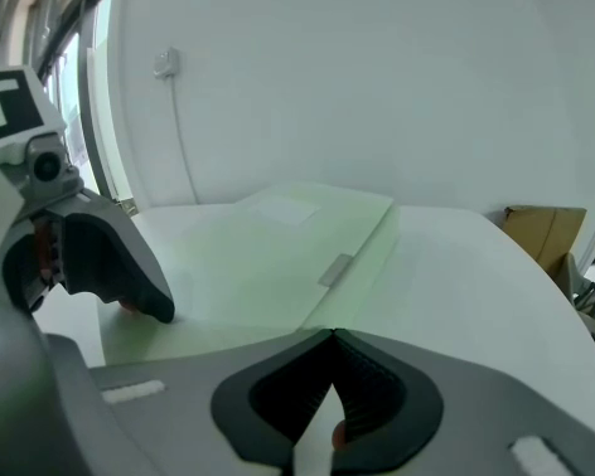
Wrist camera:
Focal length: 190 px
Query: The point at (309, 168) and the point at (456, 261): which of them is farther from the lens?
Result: The point at (309, 168).
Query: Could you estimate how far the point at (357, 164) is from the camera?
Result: 19.4 in.
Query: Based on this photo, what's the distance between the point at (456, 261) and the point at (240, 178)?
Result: 24.3 in.
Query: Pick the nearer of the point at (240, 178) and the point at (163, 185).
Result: The point at (240, 178).
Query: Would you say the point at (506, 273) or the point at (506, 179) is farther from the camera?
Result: The point at (506, 179).
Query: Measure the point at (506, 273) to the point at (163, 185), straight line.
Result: 40.2 in.
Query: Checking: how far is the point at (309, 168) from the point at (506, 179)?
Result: 24.8 in.
